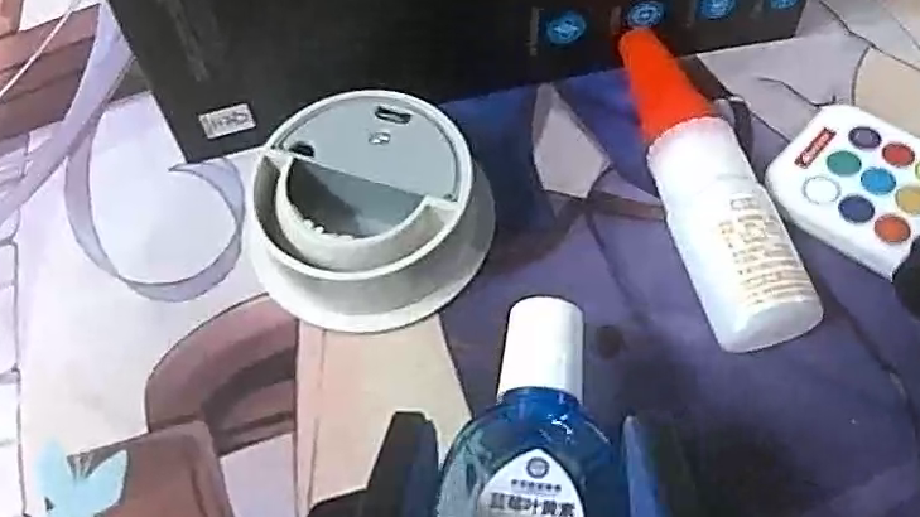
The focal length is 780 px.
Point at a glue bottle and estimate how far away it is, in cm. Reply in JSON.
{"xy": [750, 279], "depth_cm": 14.8}
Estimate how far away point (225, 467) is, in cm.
14.2
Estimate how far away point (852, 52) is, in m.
0.209
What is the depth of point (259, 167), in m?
0.159
